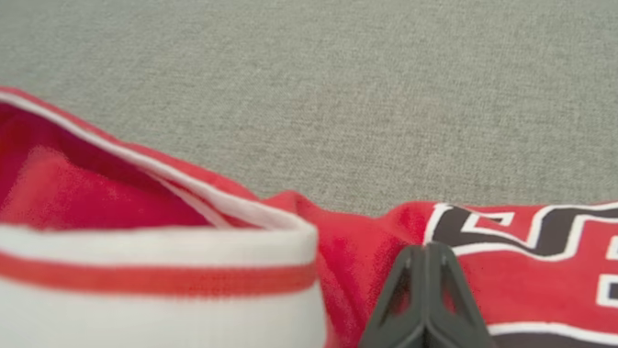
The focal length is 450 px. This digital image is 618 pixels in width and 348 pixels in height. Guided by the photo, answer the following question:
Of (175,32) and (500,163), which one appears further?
(175,32)

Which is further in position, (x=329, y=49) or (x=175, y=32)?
(x=175, y=32)

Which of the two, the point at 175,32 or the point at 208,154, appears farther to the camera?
the point at 175,32

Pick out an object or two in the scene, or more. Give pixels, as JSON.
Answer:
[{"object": "lettered cloth", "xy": [601, 334]}]

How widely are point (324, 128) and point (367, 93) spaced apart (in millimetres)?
25

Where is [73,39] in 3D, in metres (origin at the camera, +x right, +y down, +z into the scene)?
(-0.122, -0.070, 0.275)

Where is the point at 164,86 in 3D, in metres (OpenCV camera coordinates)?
(-0.062, -0.037, 0.220)

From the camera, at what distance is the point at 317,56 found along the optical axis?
214 millimetres

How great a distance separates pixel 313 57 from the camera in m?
0.21

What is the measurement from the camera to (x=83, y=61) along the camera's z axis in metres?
0.25

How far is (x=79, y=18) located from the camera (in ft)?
0.96

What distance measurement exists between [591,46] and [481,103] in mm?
64

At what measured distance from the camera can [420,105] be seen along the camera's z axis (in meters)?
0.18

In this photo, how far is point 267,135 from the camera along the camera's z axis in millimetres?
182

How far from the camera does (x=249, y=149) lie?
17.9cm

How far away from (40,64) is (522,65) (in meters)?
0.24

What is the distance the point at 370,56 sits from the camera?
0.21m

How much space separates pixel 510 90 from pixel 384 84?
51 millimetres
